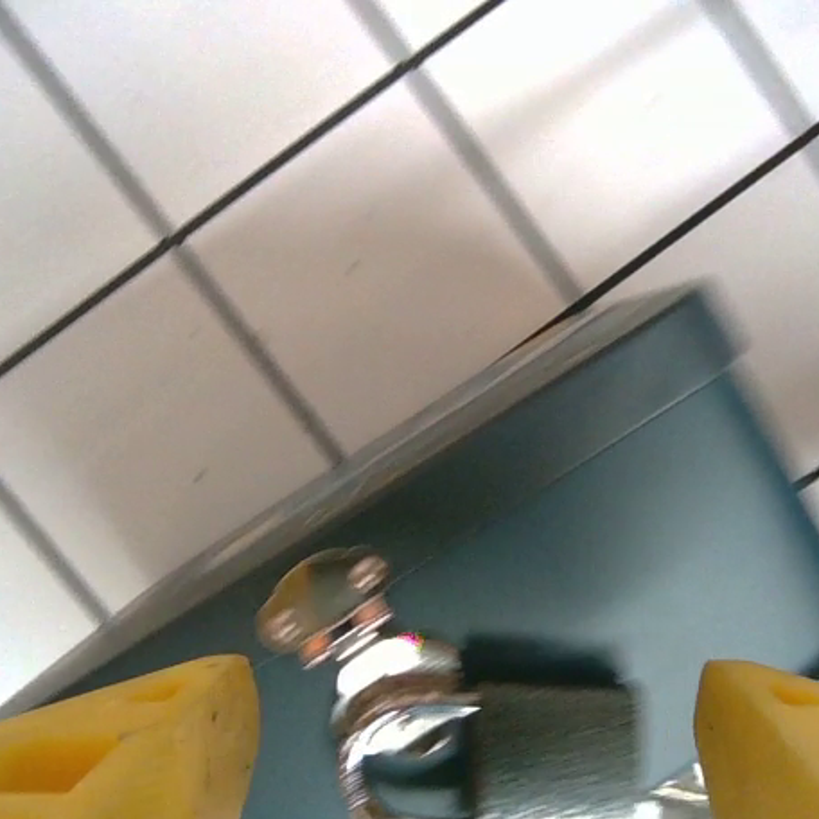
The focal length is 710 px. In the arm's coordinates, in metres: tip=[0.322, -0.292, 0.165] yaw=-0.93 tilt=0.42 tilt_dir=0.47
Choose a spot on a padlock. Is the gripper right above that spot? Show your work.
Padlock: pixel (550, 764)
Going straight down, the gripper lands at: (462, 629)
Offset right in the image ≈ 0.013 m
Offset up in the image ≈ -0.021 m
Image right, in the arm's axes = (cos(yaw), sin(yaw)) = (cos(-0.93), sin(-0.93)) = (0.598, -0.802)
Image up, in the arm's axes = (-sin(yaw), cos(yaw)) = (0.802, 0.598)
Move = offset right × image right + offset up × image up = 0.013 × (0.598, -0.802) + (-0.021) × (0.802, 0.598) = (-0.009, -0.023) m
Target = tip + move = (0.322, -0.292) + (-0.009, -0.023) = (0.313, -0.315) m
Length of the move = √((-0.009)² + (-0.023)²) = 0.025 m
Lined up (within 0.02 m)? 0.025 ≥ 0.02, so no
